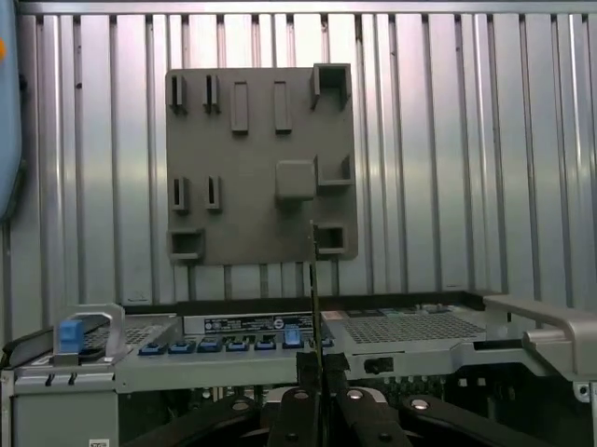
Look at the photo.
In terms of distance to the camera, between point (29,290) and point (559,345) the larger belongs to point (29,290).
Going straight from the tray located at (261,167) to point (400,102) covers 178 mm.
Looking through the camera, the tray located at (261,167) is about 407 mm away.
Point (371,106) is at a depth of 424 mm.
